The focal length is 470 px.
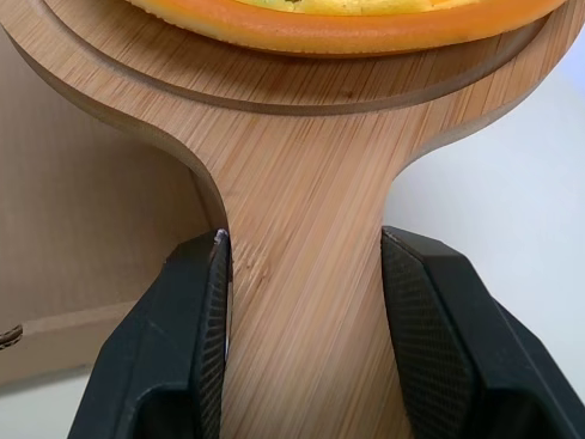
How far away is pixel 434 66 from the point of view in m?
0.121

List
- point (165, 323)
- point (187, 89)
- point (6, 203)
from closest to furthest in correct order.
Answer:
point (165, 323) < point (187, 89) < point (6, 203)

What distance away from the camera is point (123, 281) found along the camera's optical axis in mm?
178

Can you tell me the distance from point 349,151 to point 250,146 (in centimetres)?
2.3

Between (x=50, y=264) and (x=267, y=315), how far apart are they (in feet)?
0.388

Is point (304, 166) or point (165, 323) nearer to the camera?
point (165, 323)

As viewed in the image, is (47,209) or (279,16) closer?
(279,16)

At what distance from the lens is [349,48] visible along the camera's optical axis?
102 millimetres

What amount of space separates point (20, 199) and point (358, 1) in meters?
0.150

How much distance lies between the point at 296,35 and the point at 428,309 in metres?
0.063

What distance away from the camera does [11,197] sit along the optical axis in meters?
0.178

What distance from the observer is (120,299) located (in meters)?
0.174

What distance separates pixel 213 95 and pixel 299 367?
0.065m

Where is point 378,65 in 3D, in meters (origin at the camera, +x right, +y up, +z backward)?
(0.022, 0.039, -0.117)

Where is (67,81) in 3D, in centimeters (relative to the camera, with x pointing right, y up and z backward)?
(-5.5, 3.4, -10.9)

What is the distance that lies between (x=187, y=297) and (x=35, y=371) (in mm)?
110

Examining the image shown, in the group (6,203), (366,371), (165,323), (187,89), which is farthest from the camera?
(6,203)

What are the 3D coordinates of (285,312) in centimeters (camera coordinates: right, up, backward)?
(-0.2, -1.8, -8.9)

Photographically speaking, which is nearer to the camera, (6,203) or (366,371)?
(366,371)

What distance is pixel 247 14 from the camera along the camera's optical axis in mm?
99

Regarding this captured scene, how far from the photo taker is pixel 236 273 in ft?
0.304

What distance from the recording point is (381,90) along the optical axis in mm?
114

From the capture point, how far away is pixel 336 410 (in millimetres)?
83
